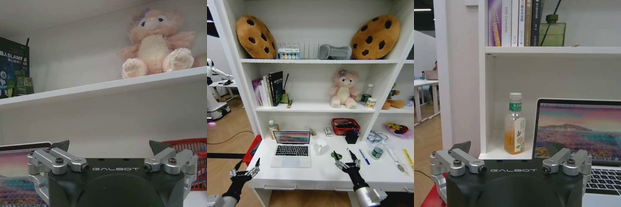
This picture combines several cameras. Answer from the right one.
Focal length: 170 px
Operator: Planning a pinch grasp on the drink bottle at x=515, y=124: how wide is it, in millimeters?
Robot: 69
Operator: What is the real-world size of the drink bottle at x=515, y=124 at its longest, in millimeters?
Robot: 205
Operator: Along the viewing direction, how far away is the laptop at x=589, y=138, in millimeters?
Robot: 455
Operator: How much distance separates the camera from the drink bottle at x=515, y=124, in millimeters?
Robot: 542
